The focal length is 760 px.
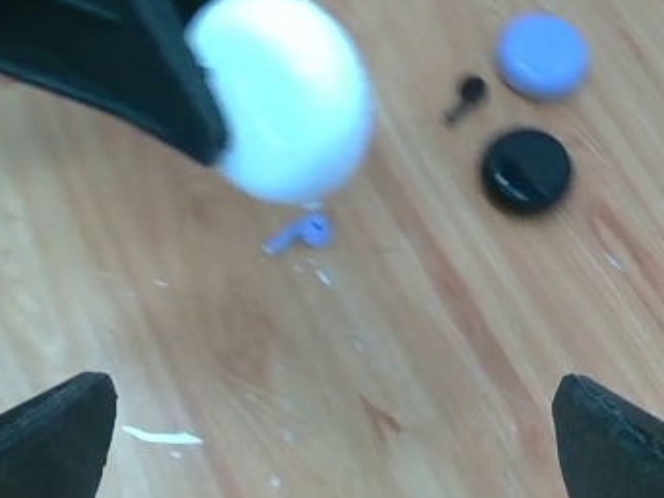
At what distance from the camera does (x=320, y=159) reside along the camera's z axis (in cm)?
17.0

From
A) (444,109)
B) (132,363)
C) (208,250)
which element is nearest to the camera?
(132,363)

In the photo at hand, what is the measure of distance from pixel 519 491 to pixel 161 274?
19.8cm

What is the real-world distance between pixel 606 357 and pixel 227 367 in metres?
0.187

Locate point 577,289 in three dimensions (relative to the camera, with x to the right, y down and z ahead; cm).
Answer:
(12.6, 2.1, 38.1)

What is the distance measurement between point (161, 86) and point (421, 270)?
8.89 inches

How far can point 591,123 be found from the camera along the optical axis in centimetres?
42.1

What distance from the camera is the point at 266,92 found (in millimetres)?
167

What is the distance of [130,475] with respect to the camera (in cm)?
33.1

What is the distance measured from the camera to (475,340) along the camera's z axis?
36.7cm

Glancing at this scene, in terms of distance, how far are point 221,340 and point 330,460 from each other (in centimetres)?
7.6

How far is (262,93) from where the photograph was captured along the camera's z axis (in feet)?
0.548

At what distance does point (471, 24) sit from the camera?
0.441m

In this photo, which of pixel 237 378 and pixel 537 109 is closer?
pixel 237 378

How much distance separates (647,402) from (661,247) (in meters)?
0.086

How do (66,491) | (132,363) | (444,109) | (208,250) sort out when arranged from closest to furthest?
(66,491) → (132,363) → (208,250) → (444,109)

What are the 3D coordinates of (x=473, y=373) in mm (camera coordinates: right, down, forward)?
(69, 60, 360)

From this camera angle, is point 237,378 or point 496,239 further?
point 496,239

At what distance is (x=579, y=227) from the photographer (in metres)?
0.395

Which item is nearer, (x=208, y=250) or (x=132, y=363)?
(x=132, y=363)

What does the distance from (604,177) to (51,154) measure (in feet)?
0.955

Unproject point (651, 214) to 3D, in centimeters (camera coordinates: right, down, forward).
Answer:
(17.3, -1.9, 40.2)

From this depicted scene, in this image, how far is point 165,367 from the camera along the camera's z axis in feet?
1.151
